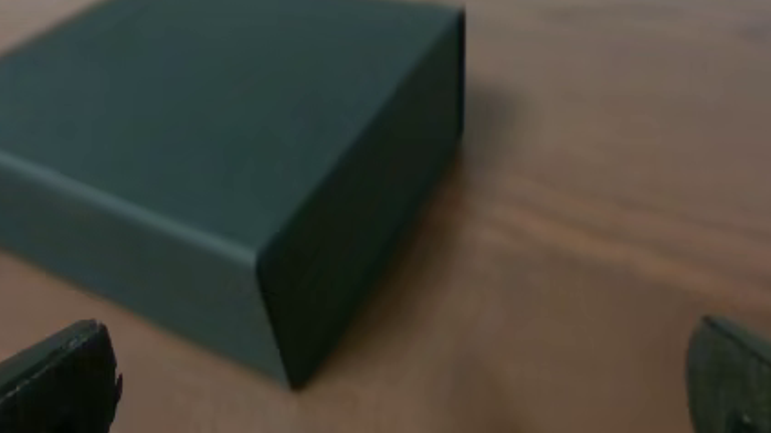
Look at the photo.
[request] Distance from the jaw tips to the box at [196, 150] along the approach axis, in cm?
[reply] Close to 13.2 cm.
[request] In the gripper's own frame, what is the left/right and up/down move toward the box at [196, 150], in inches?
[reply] Move 2.9 in left and 0.9 in down.
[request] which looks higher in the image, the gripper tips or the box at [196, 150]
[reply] In the image, the box at [196, 150] appears higher than the gripper tips.
